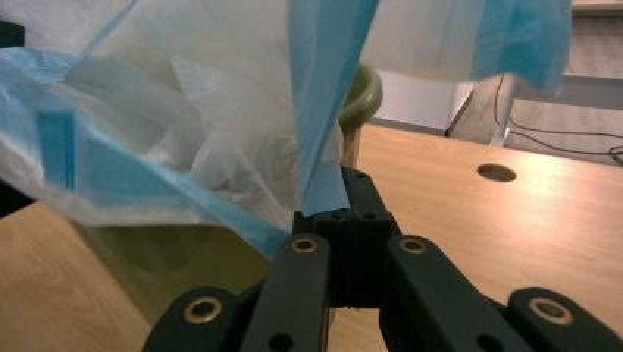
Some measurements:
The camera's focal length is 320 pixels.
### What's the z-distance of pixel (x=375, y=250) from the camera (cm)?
7.8 cm

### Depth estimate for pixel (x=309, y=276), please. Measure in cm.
6.0 cm

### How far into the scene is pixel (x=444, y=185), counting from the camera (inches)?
16.8 in

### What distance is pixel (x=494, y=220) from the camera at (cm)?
36.3 cm

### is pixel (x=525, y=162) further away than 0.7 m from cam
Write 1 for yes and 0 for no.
0

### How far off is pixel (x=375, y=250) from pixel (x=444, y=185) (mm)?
386 mm

